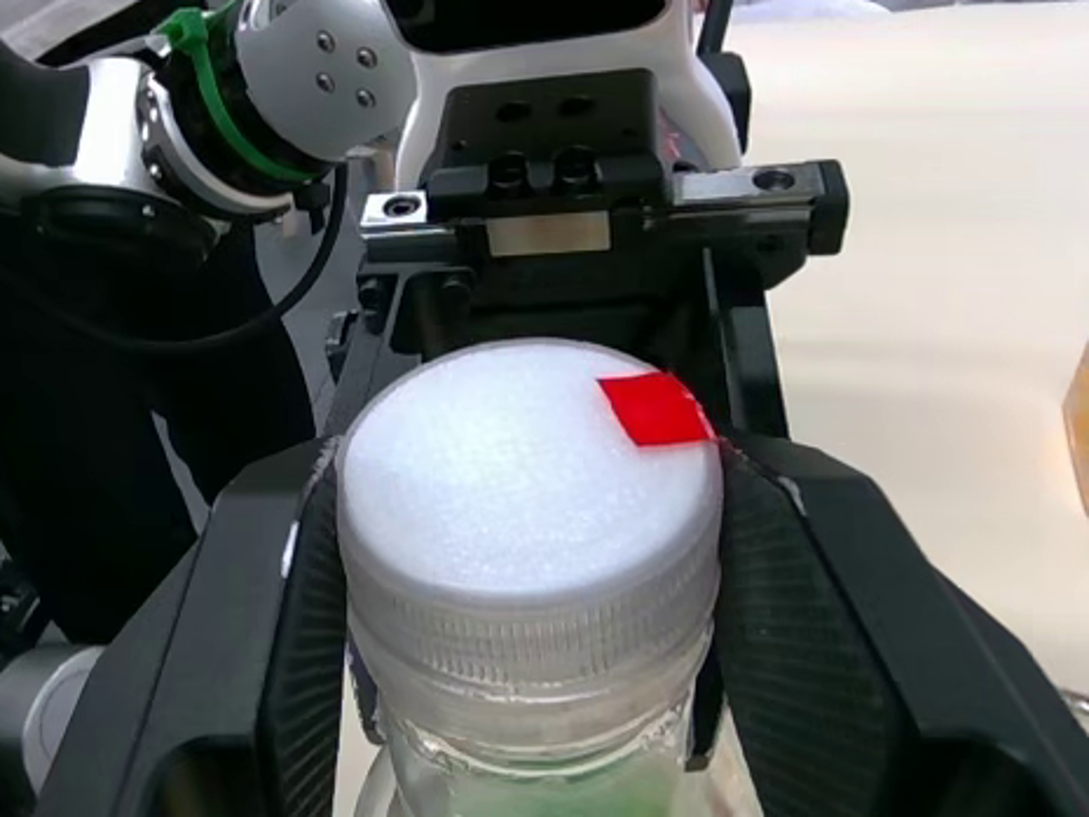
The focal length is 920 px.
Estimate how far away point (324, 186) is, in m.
0.318
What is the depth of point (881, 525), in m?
0.070
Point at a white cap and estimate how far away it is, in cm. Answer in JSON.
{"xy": [530, 553], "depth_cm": 7.8}
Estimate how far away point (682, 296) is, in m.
0.137
